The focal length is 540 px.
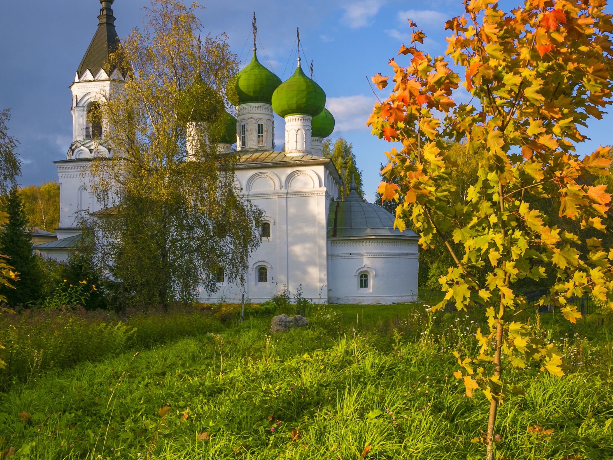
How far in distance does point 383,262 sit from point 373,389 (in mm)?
17678

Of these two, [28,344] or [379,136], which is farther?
[28,344]

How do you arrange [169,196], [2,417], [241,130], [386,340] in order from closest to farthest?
[2,417], [386,340], [169,196], [241,130]

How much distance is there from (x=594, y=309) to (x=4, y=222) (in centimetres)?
1068

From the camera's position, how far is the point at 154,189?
11746 mm

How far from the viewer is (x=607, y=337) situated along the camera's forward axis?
7.23 meters

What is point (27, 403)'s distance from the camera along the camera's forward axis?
15.7 ft

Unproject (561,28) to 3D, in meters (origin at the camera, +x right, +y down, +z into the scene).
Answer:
(1.39, -1.11, 3.12)

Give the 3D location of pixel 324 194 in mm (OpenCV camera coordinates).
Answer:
(702, -1463, 21991)

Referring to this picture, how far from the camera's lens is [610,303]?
3288 millimetres

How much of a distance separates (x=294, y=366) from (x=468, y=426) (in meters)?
1.99

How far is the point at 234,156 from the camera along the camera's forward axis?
13.8m

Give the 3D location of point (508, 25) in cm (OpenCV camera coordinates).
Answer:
(118, -121, 332)

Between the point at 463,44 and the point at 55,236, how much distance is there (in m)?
30.4

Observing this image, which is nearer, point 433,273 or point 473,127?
point 473,127

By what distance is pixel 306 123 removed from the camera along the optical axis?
23354 mm

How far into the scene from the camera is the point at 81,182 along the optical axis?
80.9 feet

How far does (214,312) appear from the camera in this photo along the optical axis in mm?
13193

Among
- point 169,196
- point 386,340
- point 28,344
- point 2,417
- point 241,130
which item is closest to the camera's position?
point 2,417

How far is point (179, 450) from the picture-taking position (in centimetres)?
369

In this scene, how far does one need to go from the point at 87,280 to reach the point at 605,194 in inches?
482

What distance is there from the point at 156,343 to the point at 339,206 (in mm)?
16212
